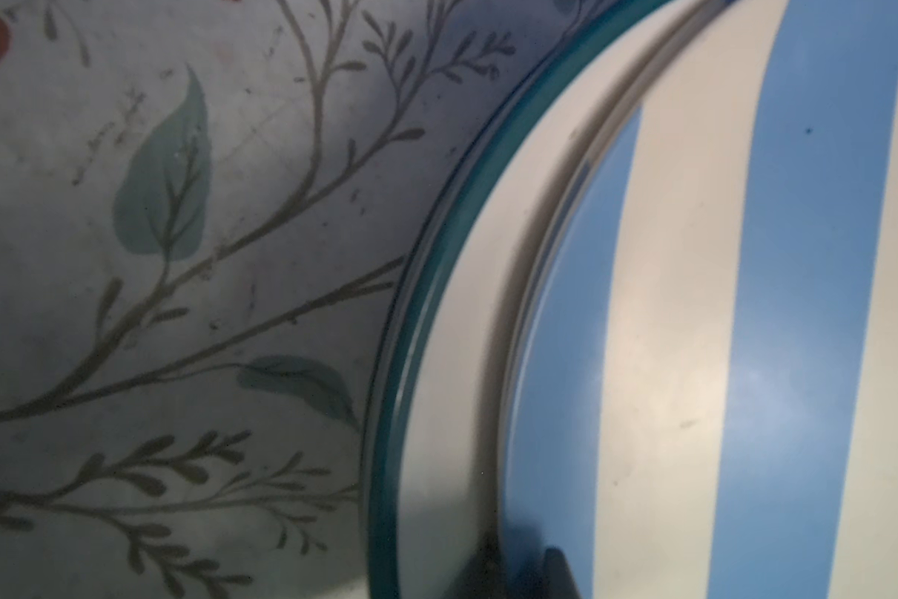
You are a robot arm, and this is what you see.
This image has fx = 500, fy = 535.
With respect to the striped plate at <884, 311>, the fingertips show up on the left side of the frame.
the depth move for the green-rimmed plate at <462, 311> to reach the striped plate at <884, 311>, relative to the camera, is farther
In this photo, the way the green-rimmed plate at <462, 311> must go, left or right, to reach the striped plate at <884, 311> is right.
